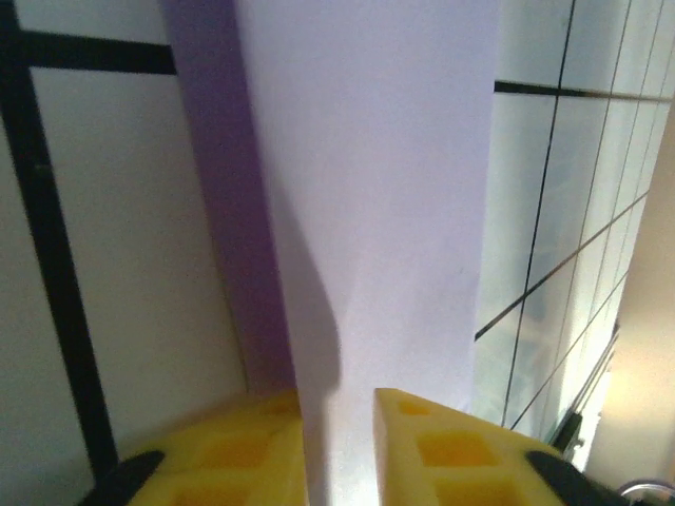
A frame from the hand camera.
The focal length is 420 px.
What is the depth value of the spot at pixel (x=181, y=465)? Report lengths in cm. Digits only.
6
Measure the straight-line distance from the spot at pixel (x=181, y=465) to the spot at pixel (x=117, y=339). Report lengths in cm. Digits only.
2
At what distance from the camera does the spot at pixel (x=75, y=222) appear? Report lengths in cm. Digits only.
6
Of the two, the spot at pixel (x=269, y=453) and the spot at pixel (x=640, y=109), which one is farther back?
spot at pixel (x=640, y=109)
